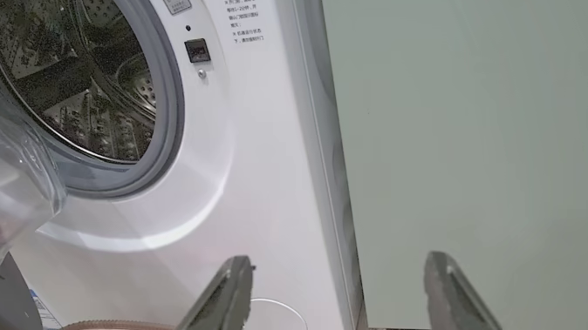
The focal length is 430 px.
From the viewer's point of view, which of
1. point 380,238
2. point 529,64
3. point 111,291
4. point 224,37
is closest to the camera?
point 529,64

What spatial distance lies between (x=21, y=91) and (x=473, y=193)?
0.626 m

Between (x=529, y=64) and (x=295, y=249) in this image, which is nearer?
(x=529, y=64)

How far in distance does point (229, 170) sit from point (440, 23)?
0.279m

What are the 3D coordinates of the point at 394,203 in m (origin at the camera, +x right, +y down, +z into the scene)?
(0.118, 0.045, 0.495)

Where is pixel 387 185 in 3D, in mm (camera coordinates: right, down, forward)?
(108, 24, 486)

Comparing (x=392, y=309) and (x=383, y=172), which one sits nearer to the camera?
(x=383, y=172)

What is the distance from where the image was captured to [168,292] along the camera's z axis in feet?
2.183

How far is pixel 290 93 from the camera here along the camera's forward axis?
1.483ft

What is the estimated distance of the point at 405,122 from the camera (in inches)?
17.45

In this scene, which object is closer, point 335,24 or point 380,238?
point 335,24

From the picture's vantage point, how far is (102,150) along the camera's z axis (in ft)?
2.062

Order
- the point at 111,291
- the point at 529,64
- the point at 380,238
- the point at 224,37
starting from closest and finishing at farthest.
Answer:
the point at 529,64 < the point at 224,37 < the point at 380,238 < the point at 111,291

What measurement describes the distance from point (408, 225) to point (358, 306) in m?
0.234

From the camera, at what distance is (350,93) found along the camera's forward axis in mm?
442

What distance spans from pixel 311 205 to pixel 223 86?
0.168m

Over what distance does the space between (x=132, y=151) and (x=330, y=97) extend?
0.965 feet

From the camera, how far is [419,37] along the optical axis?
39.9cm

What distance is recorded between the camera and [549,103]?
0.399m

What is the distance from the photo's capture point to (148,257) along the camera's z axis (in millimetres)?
633

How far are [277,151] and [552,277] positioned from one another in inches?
14.60

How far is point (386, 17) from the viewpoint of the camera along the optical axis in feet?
1.304

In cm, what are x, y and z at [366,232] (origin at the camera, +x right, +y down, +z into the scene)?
(9.1, 8.5, 52.6)
